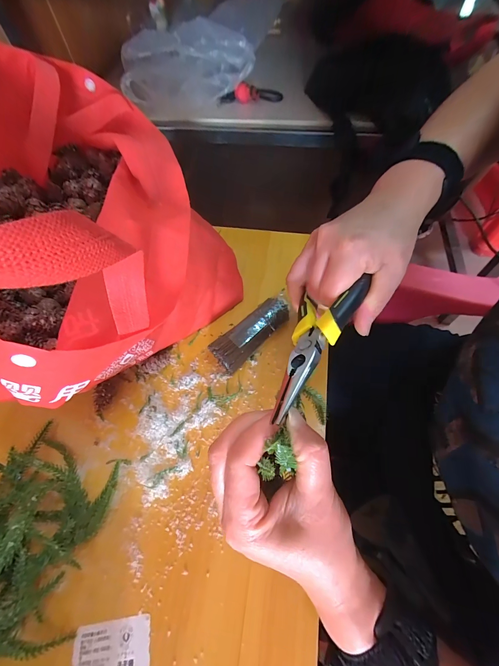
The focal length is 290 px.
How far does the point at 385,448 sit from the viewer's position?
37.9 centimetres

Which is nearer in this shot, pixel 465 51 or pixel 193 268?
pixel 193 268

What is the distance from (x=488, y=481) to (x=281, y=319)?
22.9 centimetres

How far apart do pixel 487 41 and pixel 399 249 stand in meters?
0.95

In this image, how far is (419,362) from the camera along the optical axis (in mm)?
418

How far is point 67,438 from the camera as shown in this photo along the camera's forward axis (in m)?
0.30

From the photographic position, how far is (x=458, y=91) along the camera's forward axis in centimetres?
26.8

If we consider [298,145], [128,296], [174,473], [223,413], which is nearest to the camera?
[128,296]

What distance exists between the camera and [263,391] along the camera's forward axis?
0.32 m

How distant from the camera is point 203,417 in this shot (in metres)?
0.31

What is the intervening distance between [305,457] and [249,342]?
18.4cm

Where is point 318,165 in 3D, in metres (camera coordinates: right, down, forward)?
(0.132, -0.319, 0.548)

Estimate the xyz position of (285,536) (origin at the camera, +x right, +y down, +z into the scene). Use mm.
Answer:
(19, 109, 154)

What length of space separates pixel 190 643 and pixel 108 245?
0.966 feet

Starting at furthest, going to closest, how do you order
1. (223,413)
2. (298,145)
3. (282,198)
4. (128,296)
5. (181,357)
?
(282,198), (298,145), (181,357), (223,413), (128,296)

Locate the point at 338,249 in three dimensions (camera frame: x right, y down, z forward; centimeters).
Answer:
(6.3, -5.9, 20.3)

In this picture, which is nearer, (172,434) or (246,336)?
(172,434)

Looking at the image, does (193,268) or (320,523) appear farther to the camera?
(193,268)

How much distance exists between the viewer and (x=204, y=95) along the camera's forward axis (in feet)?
1.83

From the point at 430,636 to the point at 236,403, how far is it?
0.21m

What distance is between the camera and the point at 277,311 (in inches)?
13.70

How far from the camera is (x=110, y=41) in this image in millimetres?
818

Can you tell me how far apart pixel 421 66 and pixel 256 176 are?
1.801 ft
